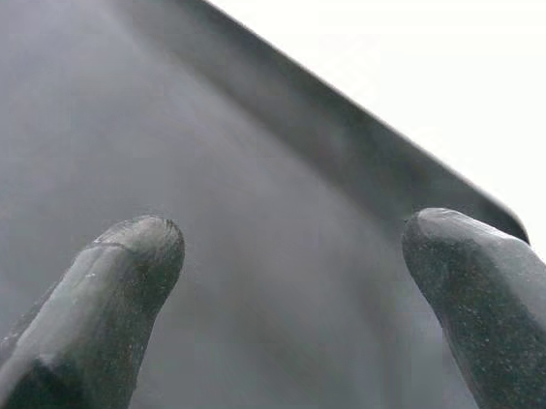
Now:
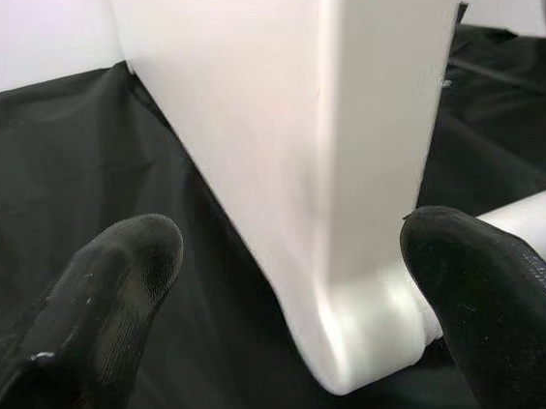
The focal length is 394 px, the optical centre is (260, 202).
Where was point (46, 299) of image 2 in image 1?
on the gripper
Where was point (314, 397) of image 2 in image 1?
out of view
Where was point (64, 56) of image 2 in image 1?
out of view
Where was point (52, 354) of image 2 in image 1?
on the gripper
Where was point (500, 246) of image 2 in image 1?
on the gripper
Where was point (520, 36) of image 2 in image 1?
out of view
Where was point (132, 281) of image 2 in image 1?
on the gripper
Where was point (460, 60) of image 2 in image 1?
out of view
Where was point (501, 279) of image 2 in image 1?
on the gripper
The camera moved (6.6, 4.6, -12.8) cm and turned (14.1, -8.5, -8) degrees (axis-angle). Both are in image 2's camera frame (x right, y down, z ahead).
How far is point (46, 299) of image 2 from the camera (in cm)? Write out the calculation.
In image 1: it moves with the camera, so can't triangulate
Estimated depth ≈ 6.2 cm
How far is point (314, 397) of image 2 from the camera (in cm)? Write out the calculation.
In image 1: out of view, so can't triangulate
Estimated depth ≈ 16.9 cm
